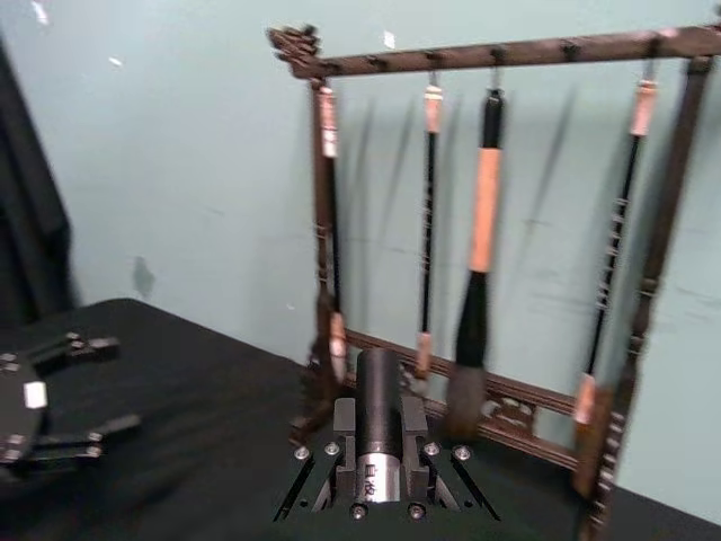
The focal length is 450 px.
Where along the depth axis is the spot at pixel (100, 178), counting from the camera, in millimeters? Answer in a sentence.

Relative to the camera, the spot at pixel (100, 178) sits at a depth of 725 millimeters.

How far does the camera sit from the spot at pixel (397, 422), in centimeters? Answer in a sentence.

The camera sees the spot at pixel (397, 422) at a depth of 15.2 centimeters.

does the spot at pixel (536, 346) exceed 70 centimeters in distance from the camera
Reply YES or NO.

NO

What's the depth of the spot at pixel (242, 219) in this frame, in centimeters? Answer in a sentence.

Measured from the camera, the spot at pixel (242, 219) is 54.8 centimeters away.

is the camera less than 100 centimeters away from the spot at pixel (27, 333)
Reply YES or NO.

YES

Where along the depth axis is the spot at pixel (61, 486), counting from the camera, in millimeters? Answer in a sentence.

The spot at pixel (61, 486) sits 386 millimeters from the camera.

